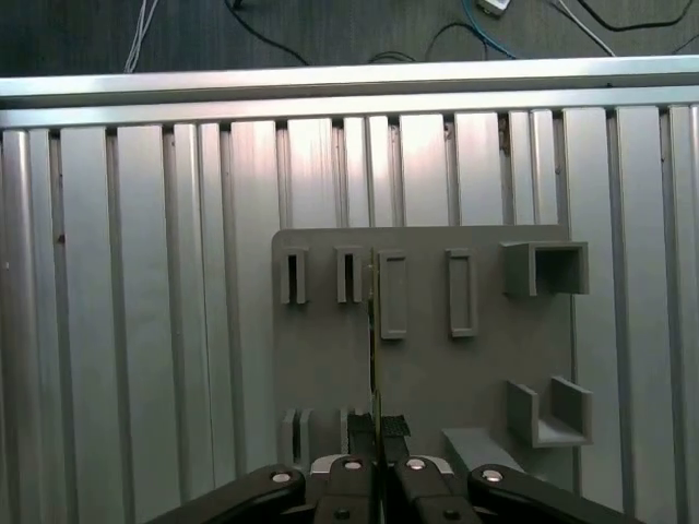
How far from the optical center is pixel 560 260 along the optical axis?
28.3cm

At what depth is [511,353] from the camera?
301 mm

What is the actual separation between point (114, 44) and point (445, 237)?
1.226 meters

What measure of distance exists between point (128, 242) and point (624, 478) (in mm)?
395

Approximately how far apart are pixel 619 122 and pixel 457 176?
4.96 inches

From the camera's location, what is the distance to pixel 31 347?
0.981ft

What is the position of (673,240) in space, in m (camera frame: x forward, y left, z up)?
(0.315, -0.240, 0.020)

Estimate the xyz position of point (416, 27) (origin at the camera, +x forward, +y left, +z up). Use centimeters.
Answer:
(114.3, -18.4, 64.1)

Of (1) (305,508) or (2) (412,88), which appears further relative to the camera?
(2) (412,88)

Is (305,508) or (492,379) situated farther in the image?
(492,379)

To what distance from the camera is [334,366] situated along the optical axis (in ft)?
0.977

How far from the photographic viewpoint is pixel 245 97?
1.013 ft

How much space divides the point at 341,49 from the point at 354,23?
3.08 inches

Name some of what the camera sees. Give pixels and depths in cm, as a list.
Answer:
- grey holder plate (437, 372): 30.0 cm

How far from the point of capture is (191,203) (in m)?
0.305

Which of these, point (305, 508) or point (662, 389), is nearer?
point (305, 508)

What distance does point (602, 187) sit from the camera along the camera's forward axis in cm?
31.2

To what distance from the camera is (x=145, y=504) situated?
300 millimetres
